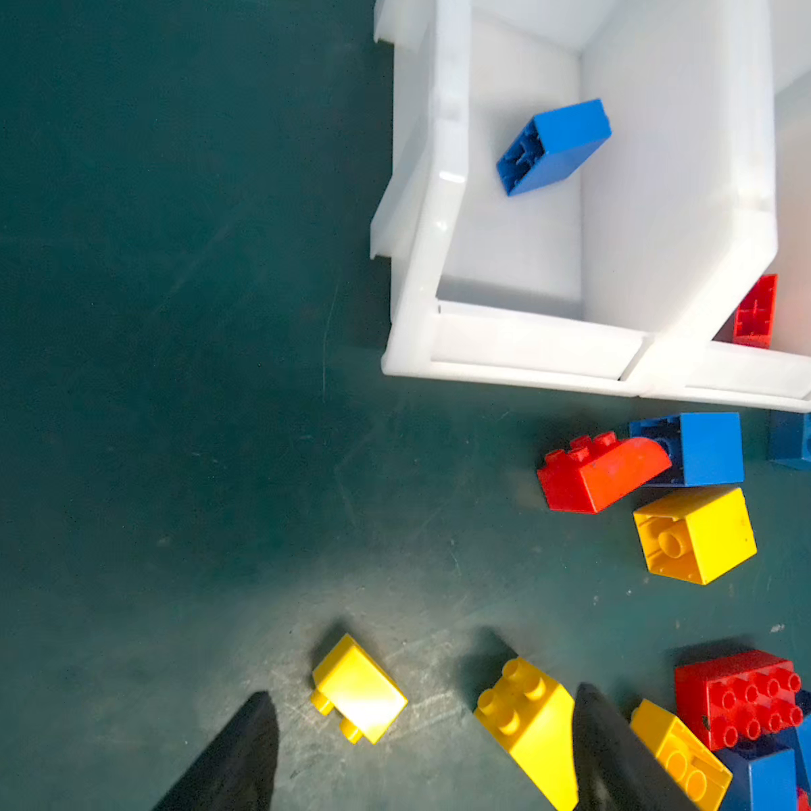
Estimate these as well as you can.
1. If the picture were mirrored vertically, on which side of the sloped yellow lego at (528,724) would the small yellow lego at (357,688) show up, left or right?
left
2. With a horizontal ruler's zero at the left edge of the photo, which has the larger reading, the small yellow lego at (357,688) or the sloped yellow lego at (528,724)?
the sloped yellow lego
